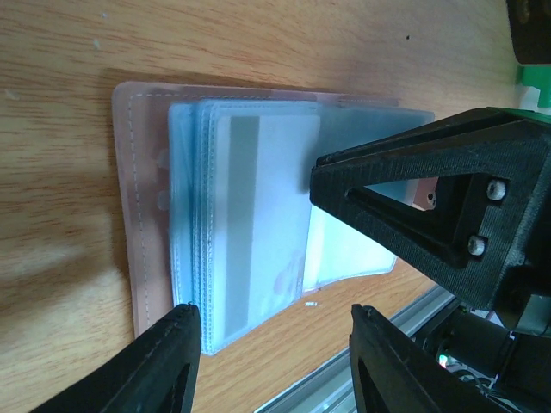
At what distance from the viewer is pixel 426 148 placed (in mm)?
117

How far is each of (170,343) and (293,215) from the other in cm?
7.9

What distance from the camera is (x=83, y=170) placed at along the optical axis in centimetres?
9.2

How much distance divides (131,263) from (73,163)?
0.037m

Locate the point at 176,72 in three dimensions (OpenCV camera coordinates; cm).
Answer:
(-2.9, -4.0, 10.2)

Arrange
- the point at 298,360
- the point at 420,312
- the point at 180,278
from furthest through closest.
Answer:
the point at 420,312, the point at 298,360, the point at 180,278

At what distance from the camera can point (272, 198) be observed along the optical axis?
0.129 m

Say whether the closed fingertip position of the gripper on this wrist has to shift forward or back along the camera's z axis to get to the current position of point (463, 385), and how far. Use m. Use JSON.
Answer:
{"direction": "back", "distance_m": 0.039}

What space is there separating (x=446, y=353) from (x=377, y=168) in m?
0.398

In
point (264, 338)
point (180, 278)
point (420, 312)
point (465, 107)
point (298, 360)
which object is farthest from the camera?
point (420, 312)

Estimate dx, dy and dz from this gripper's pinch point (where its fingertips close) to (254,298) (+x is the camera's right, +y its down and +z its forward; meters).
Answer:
(-0.008, 0.005, 0.042)

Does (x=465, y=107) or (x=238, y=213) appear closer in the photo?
(x=238, y=213)

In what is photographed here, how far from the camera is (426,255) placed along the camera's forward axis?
126mm

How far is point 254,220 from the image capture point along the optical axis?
0.410 feet

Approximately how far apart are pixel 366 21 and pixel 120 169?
13.1 cm

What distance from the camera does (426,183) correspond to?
0.545 feet

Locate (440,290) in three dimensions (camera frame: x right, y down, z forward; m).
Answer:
(0.198, 0.102, 0.395)

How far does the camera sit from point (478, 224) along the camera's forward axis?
117mm

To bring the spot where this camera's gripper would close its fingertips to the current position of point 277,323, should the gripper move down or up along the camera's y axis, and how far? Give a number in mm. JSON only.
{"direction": "down", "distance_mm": 30}

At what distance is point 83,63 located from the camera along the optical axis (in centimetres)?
8.5

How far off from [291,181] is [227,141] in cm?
3.8

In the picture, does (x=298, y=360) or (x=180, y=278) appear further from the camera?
(x=298, y=360)

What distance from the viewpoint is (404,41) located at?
0.609 ft

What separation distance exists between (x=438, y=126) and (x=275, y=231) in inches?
3.15

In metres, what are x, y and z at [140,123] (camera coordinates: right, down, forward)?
(-0.038, -0.023, 0.098)

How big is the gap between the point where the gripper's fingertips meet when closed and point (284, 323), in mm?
93
